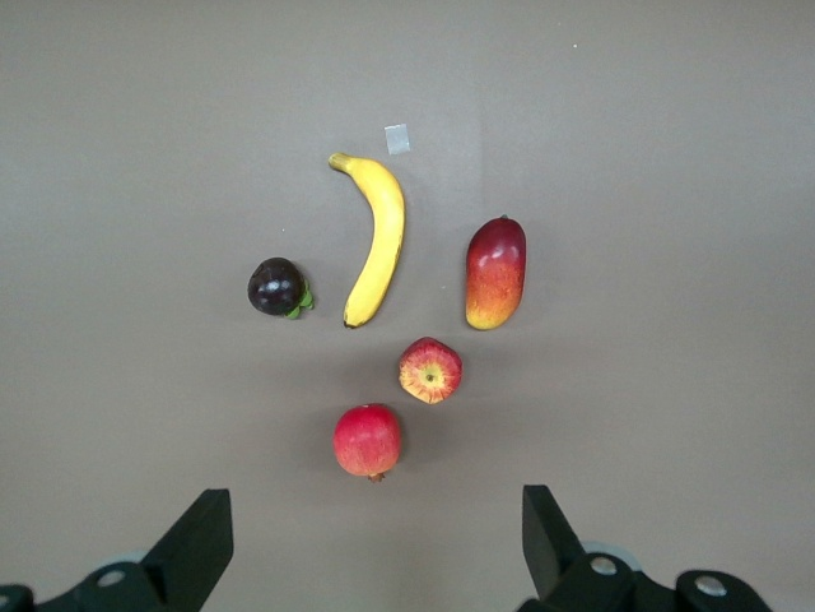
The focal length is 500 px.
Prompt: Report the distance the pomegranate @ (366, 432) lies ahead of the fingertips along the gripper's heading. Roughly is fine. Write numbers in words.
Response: Three hundred sixty-four millimetres

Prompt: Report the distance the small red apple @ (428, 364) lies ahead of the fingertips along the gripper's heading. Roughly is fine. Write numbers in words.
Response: Three hundred fifty-six millimetres

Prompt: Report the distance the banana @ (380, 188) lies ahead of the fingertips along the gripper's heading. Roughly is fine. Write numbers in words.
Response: Three hundred sixty-eight millimetres

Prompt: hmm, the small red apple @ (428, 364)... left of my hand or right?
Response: Right

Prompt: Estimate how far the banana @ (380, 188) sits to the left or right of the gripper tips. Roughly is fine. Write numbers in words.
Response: Twenty-three millimetres to the left

